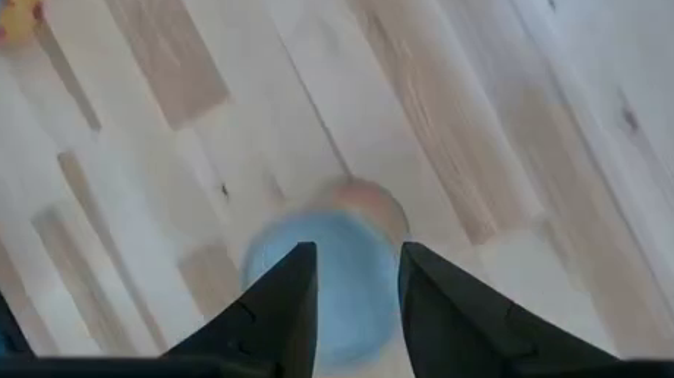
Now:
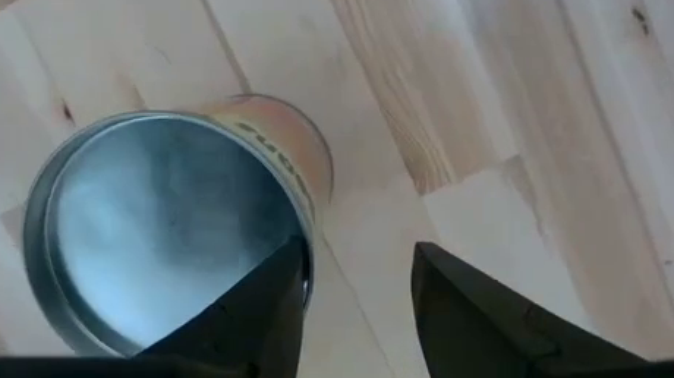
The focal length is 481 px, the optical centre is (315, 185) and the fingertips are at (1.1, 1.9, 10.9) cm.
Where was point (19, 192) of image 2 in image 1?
[192, 245]
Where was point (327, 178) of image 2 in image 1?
[404, 232]
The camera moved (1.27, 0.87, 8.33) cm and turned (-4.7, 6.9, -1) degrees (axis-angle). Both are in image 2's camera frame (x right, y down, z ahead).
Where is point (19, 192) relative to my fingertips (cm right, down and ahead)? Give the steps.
In image 1: (192, 245)
Lens distortion: small
Without the rotation = (192, 245) rotated by (4.7, -6.9, 1) degrees = (128, 204)
Shift in x = 128 − 19 = 109 px
Pixels from centre = 128 − 315 = -187 px
Depth = (focal length × move right − pixels from centre × move ahead) / shift = (481 × 1.27 − (-187) × 8.33) / 109 = (610.87 − (-1557.71)) / 109 = 2168.58 / 109 = 19.9 cm
Right of the camera ≈ -12.4 cm
Down from the camera ≈ 0.3 cm
From the fingertips = (right, down, depth) − fingertips = (-12.4, 0.3, 19.9) − (1.1, 1.9, 10.9) = (-13.5, -1.6, 9.0) cm
Would closing now pinch that exact spot? no
